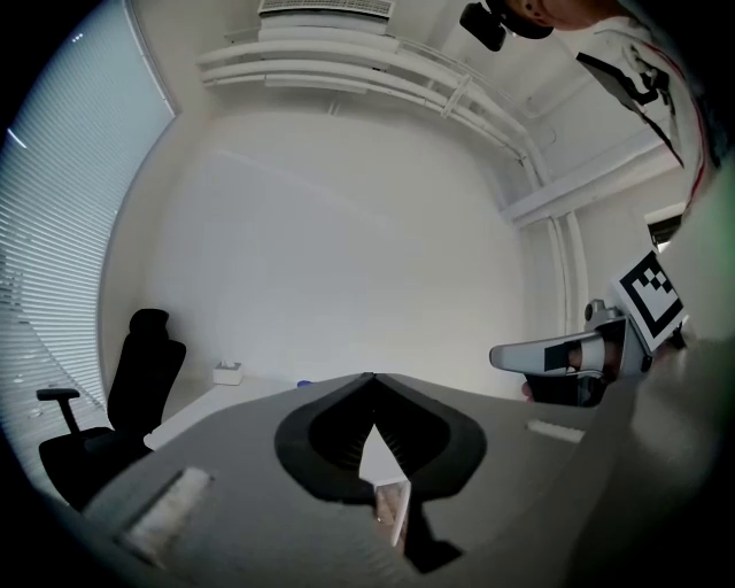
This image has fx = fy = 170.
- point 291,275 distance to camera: 32 in
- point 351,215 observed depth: 37 in
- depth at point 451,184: 46 in
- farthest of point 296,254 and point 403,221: point 403,221
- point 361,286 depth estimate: 35 in
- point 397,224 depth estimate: 39 in
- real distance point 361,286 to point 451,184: 44 in
